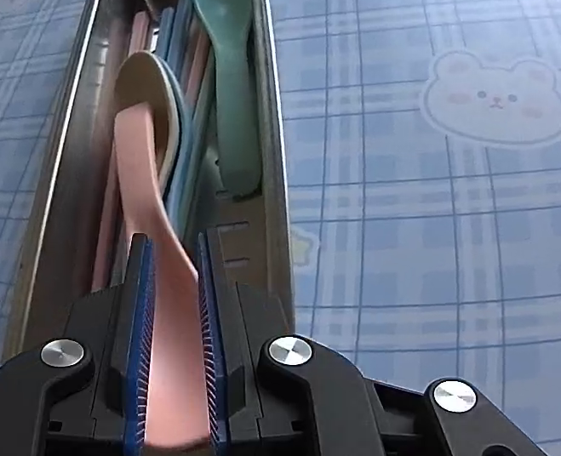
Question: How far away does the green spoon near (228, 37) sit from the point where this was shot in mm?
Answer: 233 mm.

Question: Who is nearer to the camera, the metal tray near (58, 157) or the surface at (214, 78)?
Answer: The metal tray near (58, 157).

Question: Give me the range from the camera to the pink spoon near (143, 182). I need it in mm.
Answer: 179 mm.

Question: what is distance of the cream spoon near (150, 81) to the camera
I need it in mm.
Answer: 205 mm.

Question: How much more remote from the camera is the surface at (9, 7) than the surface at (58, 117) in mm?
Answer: 130 mm.

